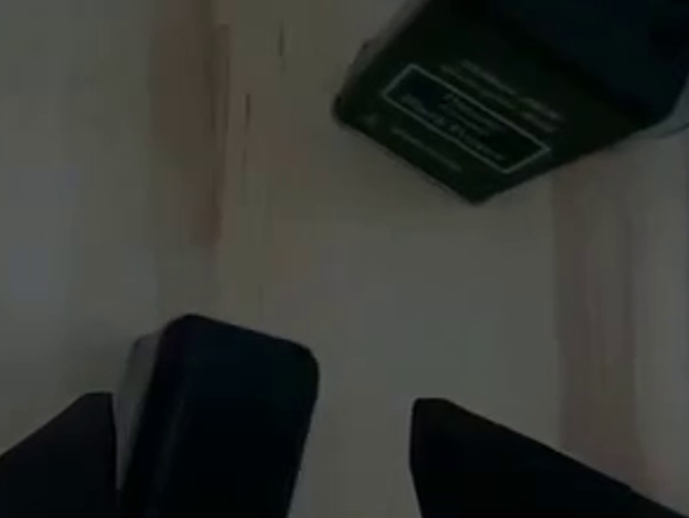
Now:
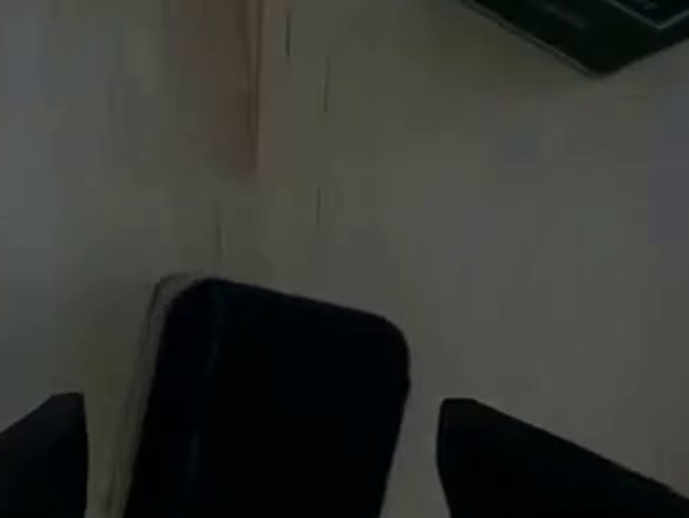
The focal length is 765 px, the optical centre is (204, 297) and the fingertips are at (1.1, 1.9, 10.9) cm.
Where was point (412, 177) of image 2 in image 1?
[335, 269]
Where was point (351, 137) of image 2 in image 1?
[290, 237]
